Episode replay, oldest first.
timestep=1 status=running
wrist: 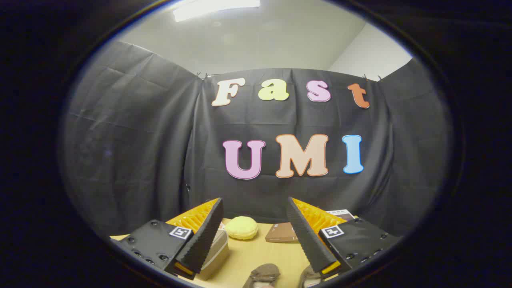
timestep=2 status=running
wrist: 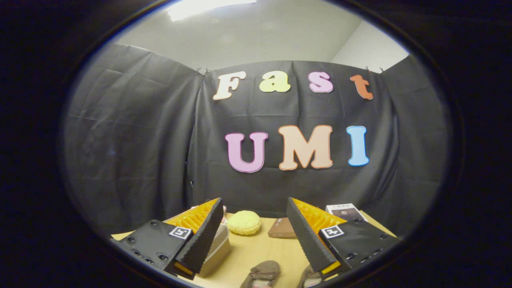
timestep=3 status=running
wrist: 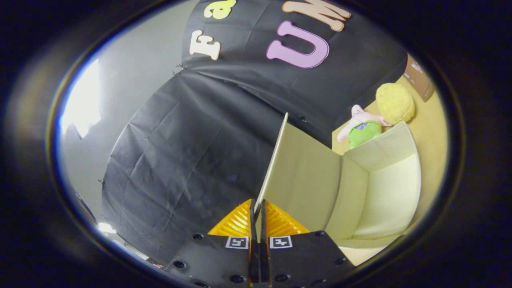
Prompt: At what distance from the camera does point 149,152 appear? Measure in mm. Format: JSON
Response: {"answer_mm": 585}

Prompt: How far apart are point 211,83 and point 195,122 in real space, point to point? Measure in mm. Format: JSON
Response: {"answer_mm": 360}

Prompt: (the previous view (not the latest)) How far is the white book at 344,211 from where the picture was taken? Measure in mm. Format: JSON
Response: {"answer_mm": 472}

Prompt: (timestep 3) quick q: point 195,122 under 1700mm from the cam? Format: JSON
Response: {"answer": true}

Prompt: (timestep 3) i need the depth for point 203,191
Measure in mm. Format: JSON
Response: {"answer_mm": 599}

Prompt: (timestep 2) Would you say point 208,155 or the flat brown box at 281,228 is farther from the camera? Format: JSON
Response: {"answer": "point 208,155"}

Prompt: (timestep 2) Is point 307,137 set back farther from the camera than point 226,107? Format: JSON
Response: {"answer": false}

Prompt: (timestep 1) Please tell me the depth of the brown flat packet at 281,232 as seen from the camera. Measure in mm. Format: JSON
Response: {"answer_mm": 501}

